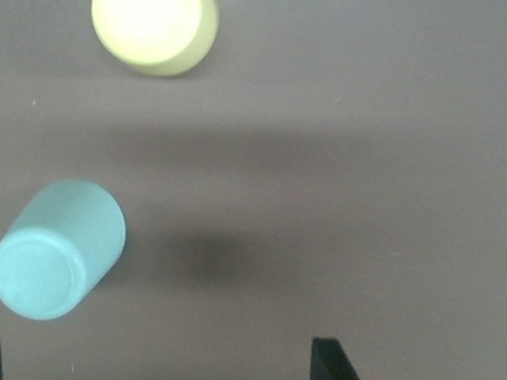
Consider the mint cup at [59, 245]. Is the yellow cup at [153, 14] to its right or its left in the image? Right.
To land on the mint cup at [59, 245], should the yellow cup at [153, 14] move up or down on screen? Down.
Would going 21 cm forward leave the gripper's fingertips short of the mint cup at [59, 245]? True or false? False.
